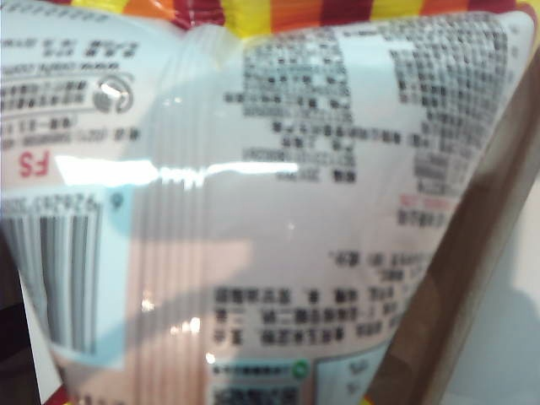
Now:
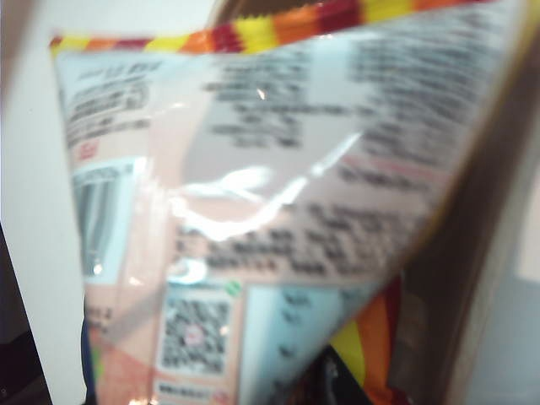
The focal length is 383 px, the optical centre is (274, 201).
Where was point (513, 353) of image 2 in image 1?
[529, 388]
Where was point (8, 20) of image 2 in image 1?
out of view
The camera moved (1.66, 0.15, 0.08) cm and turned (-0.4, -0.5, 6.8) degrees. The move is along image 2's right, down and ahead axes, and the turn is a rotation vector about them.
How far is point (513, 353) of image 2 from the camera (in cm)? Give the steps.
In image 1: (529, 388)
Lens distortion: small
With the camera's turn undone = (529, 388) rotated by (0.4, 0.5, -6.8) degrees = (553, 354)
Shift in x = 553 - 513 = 40 px
Pixels from centre = 553 - 274 = 279 px
Depth = (focal length · move right - pixels from centre · move ahead) / shift = (383 · 1.66 - 279 · 0.08) / 40 = (635.78 - 22.32) / 40 = 613.46 / 40 = 15.3 cm
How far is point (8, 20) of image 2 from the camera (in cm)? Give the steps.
In image 1: out of view, so can't triangulate
Estimated depth ≈ 45.9 cm
